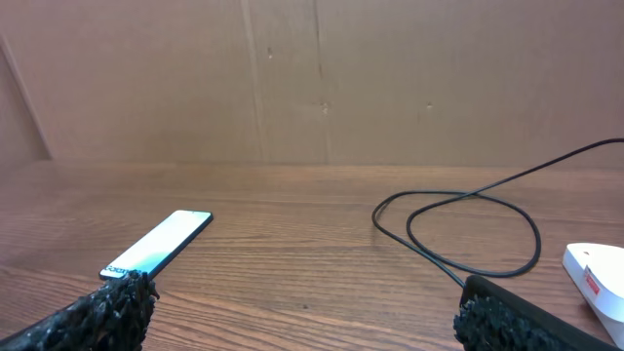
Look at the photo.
- L/R offset to the phone: left by 21.6 centimetres
- lateral correction for the white adaptor: right
- the white adaptor depth value: 27.0 centimetres
- the phone distance along gripper axis: 26.2 centimetres
